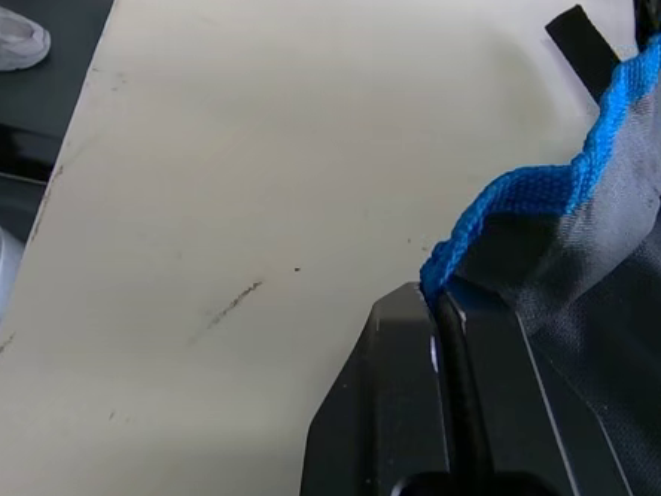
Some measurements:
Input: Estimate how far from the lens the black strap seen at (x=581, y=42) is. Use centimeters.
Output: Approximately 19 cm.
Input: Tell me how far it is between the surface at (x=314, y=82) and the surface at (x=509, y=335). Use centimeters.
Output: Approximately 11 cm.
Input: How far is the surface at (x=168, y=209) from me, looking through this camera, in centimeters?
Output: Approximately 13 cm.
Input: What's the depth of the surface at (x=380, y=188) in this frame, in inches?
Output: Approximately 5 in.
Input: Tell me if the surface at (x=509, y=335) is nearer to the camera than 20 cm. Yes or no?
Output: Yes.
